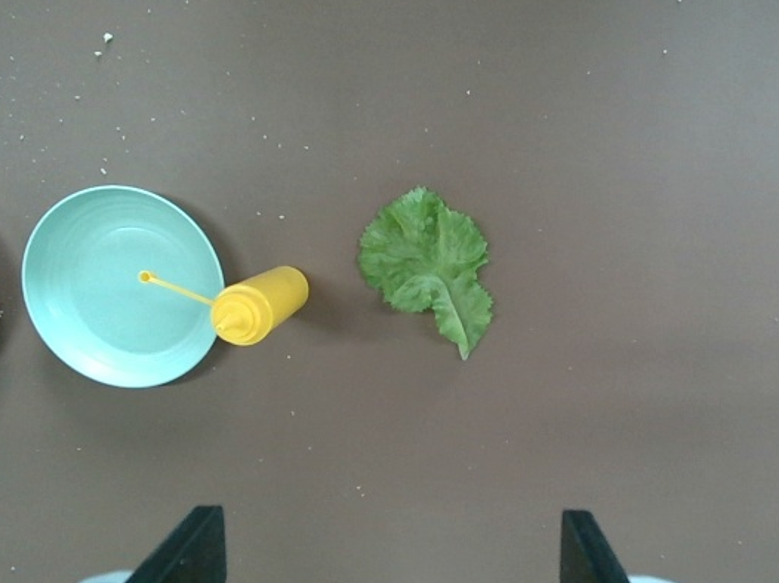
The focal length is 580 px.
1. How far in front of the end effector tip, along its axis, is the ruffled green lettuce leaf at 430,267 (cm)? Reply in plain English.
The approach-axis offset between the TCP and the ruffled green lettuce leaf at 430,267 is 40.5 cm.
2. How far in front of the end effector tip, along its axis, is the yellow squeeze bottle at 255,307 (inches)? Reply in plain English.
Counting only the direction the gripper points, the yellow squeeze bottle at 255,307 is ahead of the jaw tips by 10.7 in.
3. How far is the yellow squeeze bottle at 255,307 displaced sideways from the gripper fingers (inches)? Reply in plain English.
Seen from the wrist camera, the yellow squeeze bottle at 255,307 is offset from the fingertips by 4.8 in left.
